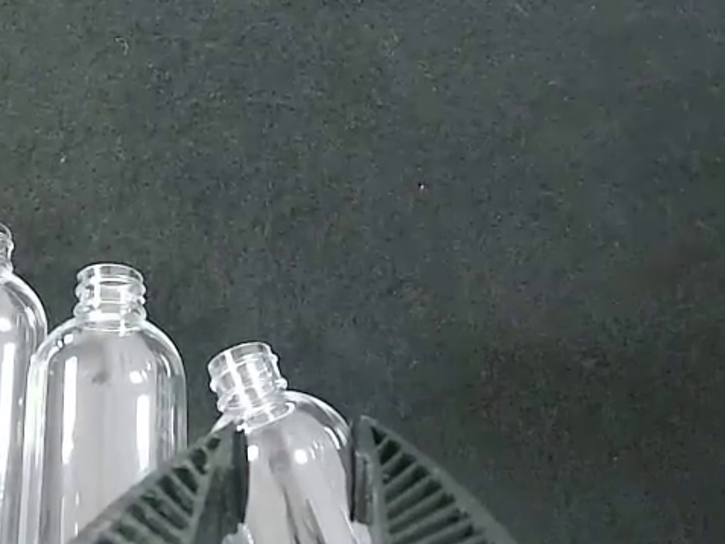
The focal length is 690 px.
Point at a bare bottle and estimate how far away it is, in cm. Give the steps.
Position in the image: (107, 391)
Edges: (29, 419), (185, 427)
Size in pixels = √((185 − 29)² + (427 − 419)²) = 156 px
Real size ≈ 4.0 cm
Distance = focal length × real size / size in pixels = 690 × 4.0 / 156 = 17.7 cm
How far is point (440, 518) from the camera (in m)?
0.104
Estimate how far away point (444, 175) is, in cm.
21.1
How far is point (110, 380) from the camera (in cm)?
17.1
